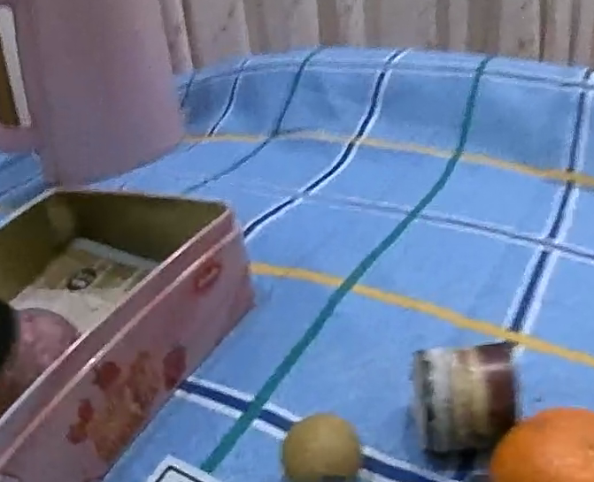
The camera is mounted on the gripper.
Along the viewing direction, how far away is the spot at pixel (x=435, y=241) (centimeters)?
~27.2 cm

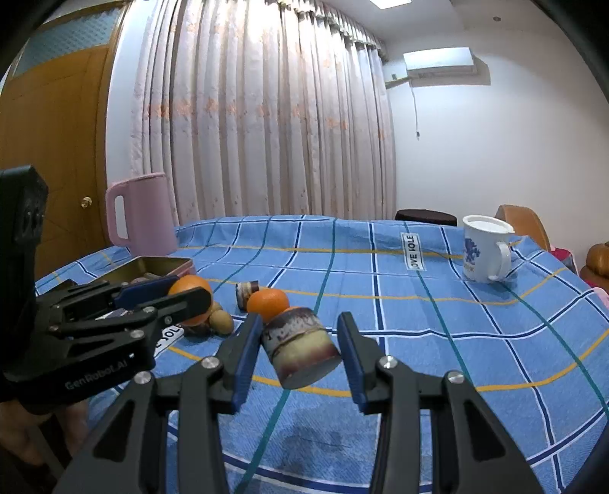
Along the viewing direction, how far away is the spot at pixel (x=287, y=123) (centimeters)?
~137.8 cm

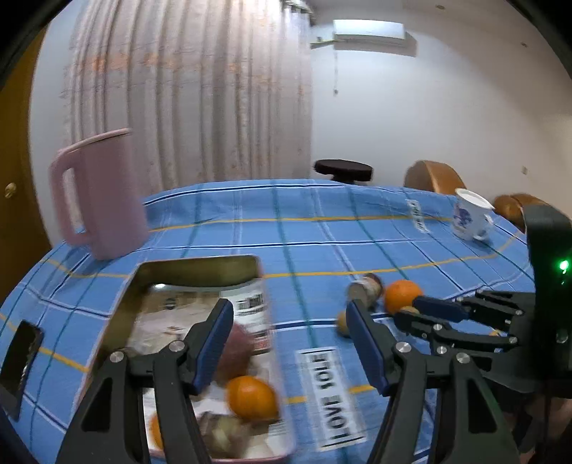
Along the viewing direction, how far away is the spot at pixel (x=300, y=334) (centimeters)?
~20.0 cm

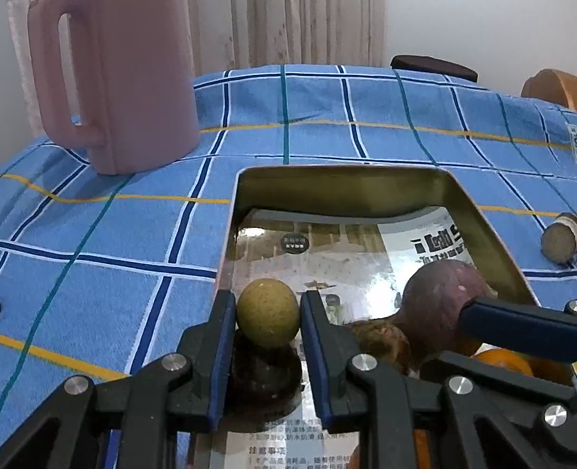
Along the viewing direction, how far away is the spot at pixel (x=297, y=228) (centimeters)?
~22.6 cm

